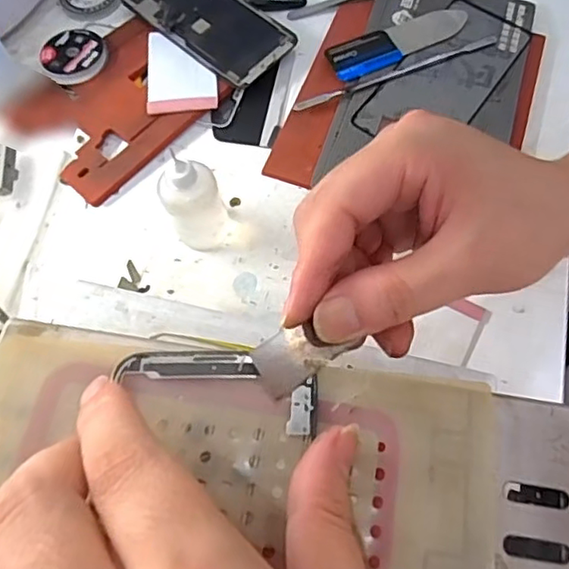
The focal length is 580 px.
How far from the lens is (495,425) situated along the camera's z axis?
20.0 cm

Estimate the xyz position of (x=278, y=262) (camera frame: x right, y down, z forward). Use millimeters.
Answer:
(-3, -16, 387)

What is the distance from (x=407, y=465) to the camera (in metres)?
0.20

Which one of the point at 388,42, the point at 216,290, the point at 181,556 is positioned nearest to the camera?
the point at 181,556

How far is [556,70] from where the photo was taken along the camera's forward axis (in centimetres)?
41.5

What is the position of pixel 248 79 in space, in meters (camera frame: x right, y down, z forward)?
(-0.027, -0.153, 0.419)

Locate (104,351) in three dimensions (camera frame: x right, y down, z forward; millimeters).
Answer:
(-61, 22, 215)

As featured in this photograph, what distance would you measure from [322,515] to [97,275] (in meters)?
0.27

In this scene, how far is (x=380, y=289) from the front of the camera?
0.656 feet

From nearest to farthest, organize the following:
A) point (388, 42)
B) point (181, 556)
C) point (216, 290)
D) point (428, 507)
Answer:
point (181, 556) → point (428, 507) → point (216, 290) → point (388, 42)

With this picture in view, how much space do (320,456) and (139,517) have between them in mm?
58

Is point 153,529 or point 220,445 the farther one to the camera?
point 220,445

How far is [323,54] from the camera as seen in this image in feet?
1.41

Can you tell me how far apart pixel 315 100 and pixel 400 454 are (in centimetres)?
28.6

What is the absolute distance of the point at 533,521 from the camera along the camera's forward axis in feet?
0.63

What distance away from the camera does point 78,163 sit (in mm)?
413

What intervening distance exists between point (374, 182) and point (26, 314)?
27.3 centimetres

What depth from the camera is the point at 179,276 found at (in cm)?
38.9

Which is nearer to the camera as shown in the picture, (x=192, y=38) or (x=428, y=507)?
(x=428, y=507)

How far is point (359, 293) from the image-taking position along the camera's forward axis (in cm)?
20.1

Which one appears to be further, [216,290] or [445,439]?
[216,290]

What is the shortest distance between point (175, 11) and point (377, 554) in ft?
1.30

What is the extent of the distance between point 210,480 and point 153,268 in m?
0.21
